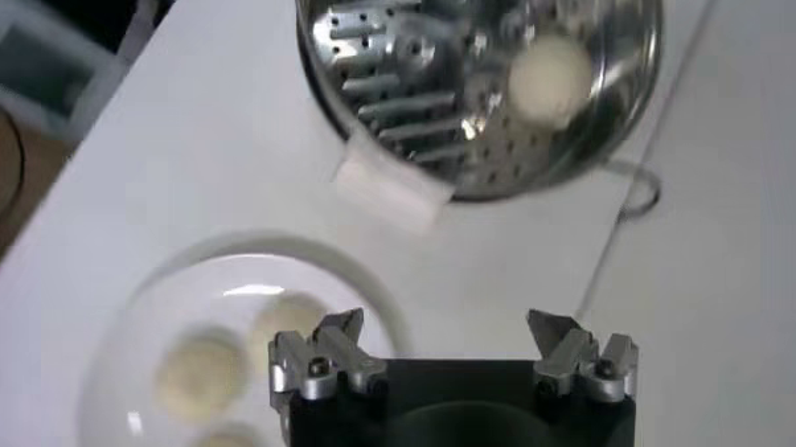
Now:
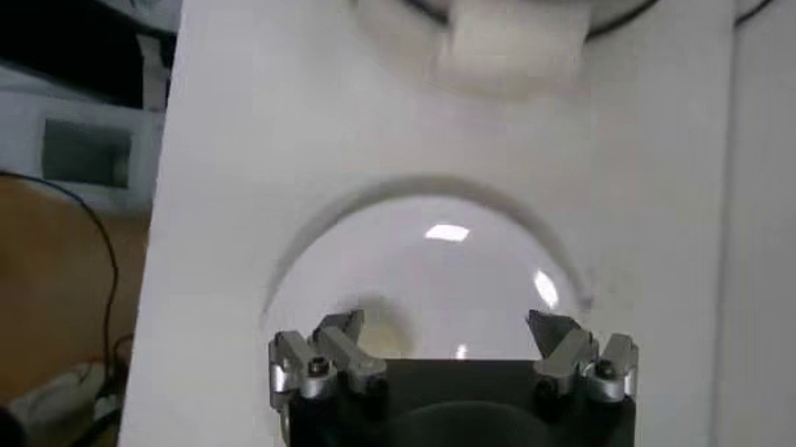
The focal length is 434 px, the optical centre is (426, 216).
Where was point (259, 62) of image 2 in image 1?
[216, 85]
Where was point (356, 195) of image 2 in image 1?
[257, 228]
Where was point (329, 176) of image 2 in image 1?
[239, 204]
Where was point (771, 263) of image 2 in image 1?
hidden
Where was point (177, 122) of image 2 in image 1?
[120, 108]
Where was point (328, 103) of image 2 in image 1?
[263, 142]
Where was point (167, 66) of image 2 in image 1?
[156, 24]
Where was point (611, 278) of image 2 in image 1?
hidden
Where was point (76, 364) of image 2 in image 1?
out of view
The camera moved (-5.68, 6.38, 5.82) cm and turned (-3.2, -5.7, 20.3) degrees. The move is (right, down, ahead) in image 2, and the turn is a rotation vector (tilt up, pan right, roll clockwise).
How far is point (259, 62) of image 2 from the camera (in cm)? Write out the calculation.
In image 1: (216, 85)
Lens distortion: small
Corrected for the turn = (216, 85) rotated by (3.2, 5.7, -20.3) degrees = (229, 137)
Parallax in y = 137 − 62 = 75 px
Pixels from centre = 137 − 216 = -79 px
Depth = (focal length × move down − pixels from centre × move ahead) / parallax = (434 × 6.38 − (-79) × 5.82) / 75 = (2768.92 − (-459.78)) / 75 = 3228.7 / 75 = 43.0 cm
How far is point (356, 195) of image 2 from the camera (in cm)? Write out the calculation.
In image 1: (257, 228)
Lens distortion: small
Corrected for the turn = (257, 228) rotated by (3.2, 5.7, -20.3) degrees = (314, 253)
Parallax in y = 253 − 195 = 58 px
Pixels from centre = 253 − 216 = 37 px
Depth = (focal length × move down − pixels from centre × move ahead) / parallax = (434 × 6.38 − 37 × 5.82) / 58 = (2768.92 − 215.34) / 58 = 2553.58 / 58 = 44.0 cm
